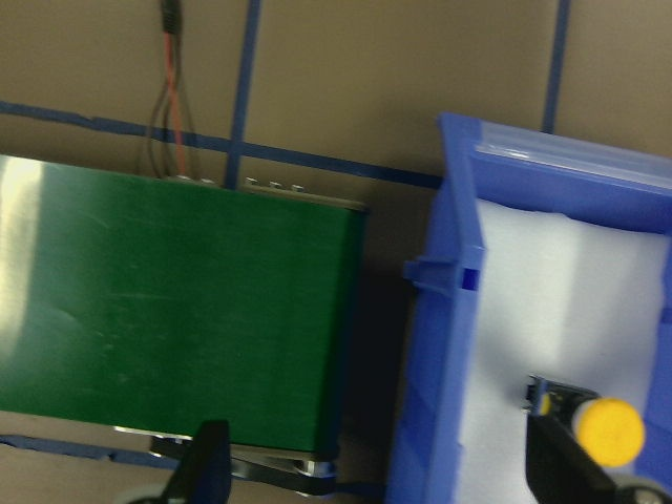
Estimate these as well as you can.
Is the yellow button located at (607, 425) beyond where the jaws end up after a 80 millimeters advance along their pointing direction? Answer: Yes.
gap between jaw tips and the white foam (mm)? Tell me briefly. Answer: My estimate: 248 millimeters.
Find the left/right offset of the yellow button located at (607, 425) relative to the tips of the gripper. Measure in mm. Tell me briefly. Answer: About 138 millimeters to the right, I think.
